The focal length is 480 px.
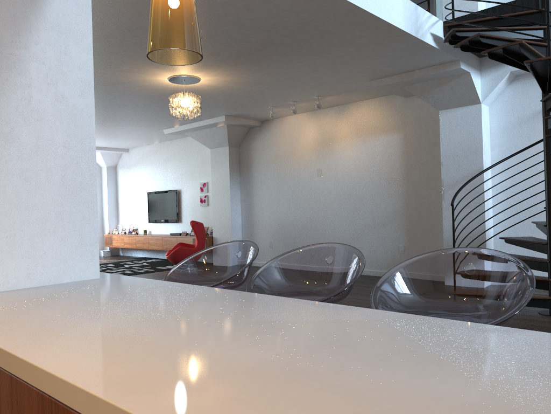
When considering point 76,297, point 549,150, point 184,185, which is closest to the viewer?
point 76,297

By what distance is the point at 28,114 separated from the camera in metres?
2.20

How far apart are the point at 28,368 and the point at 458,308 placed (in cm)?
139

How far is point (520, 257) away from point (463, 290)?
13.6 ft

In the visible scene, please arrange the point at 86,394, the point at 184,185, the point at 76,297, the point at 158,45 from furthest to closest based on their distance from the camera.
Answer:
the point at 184,185 → the point at 76,297 → the point at 158,45 → the point at 86,394

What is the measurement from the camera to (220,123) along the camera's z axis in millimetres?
9422

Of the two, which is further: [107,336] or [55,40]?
[55,40]

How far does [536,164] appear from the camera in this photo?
5879mm

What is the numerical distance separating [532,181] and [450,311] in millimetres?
5530

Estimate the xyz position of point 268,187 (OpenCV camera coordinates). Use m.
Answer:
(-0.15, -0.39, 9.74)

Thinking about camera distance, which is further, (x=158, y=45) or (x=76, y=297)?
(x=76, y=297)

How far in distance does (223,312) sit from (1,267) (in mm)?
1200

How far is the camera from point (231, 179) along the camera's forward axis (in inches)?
399

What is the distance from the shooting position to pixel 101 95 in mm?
7228

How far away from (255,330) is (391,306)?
64 cm

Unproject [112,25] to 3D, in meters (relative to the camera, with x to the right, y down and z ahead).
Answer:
(-1.56, -1.74, 4.57)

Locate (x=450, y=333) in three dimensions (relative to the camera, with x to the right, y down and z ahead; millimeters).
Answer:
(435, 314, 1184)

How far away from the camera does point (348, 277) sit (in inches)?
82.4

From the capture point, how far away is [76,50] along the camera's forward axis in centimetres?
238

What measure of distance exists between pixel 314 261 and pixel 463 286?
0.71m

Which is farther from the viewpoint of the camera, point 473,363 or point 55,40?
point 55,40

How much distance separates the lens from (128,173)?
526 inches

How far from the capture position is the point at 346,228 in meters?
8.48
